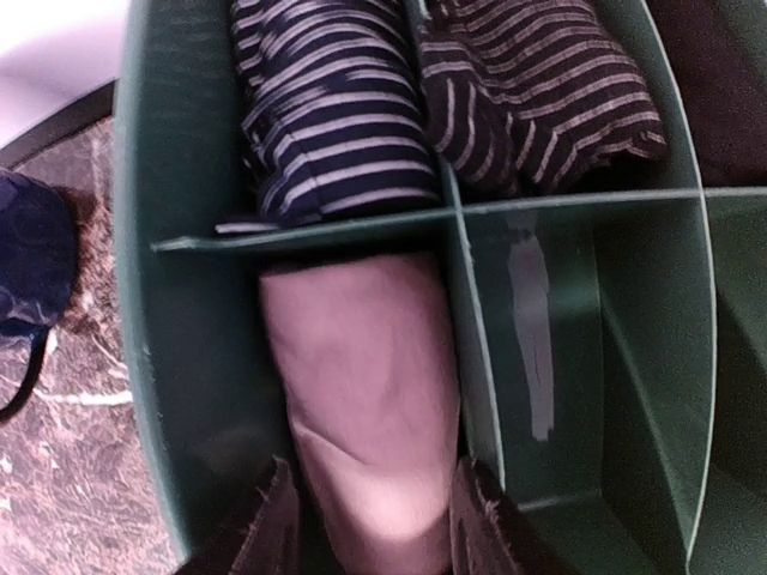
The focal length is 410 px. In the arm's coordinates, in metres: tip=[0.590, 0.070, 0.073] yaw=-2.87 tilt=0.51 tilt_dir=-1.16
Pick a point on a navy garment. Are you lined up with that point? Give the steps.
Navy garment: at (333, 122)
Where the gripper would land: (373, 495)
Offset right in the image ≈ -0.007 m
Offset up in the image ≈ 0.084 m
Image right, in the arm's axes = (cos(yaw), sin(yaw)) = (cos(-2.87), sin(-2.87)) = (-0.963, -0.268)
Image up, in the arm's axes = (-sin(yaw), cos(yaw)) = (0.268, -0.963)
Move = offset right * image right + offset up * image up = -0.007 * (-0.963, -0.268) + 0.084 * (0.268, -0.963) = (0.029, -0.079) m
Goal = tip + move = (0.590, 0.070) + (0.029, -0.079) = (0.619, -0.009) m
Distance to move = sqrt(0.029^2 + (-0.079)^2) = 0.084 m
Lined up (within 0.02 m)? 0.084 >= 0.02, so no
